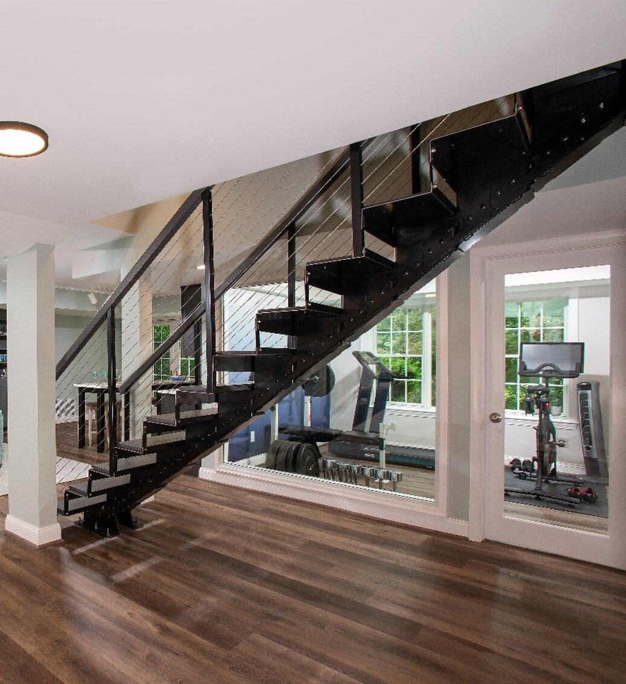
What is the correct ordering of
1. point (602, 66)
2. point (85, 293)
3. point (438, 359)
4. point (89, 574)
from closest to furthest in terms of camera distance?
point (602, 66), point (89, 574), point (438, 359), point (85, 293)

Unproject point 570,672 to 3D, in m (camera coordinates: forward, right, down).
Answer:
(1.95, 1.09, 1.40)

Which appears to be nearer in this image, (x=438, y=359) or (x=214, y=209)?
(x=438, y=359)

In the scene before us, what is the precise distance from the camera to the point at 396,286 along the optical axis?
2268 millimetres

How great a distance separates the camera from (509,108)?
2.70 meters

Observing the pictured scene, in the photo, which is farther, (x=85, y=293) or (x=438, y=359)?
(x=85, y=293)

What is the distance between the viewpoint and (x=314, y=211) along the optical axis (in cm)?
361

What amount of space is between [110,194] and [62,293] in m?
6.34

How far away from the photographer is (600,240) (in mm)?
2992

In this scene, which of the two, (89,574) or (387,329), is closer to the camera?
(89,574)

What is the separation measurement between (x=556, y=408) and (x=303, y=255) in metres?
2.35

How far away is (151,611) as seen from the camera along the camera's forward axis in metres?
2.35

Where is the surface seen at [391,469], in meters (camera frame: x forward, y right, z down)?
(3.98, 0.68, 1.10)

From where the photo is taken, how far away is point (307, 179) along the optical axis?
3711 millimetres

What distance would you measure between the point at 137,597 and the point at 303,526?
1.38 metres

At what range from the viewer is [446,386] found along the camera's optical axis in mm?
3488

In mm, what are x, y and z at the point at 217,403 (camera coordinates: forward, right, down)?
(2764, -576, 369)

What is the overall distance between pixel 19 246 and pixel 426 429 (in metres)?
3.34

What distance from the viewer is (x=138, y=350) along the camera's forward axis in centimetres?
604

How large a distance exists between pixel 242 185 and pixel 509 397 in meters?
2.86

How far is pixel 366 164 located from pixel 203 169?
1.62 meters

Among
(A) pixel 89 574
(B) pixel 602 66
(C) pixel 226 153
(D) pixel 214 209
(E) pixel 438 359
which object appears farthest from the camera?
(D) pixel 214 209

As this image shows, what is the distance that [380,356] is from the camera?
4070 mm
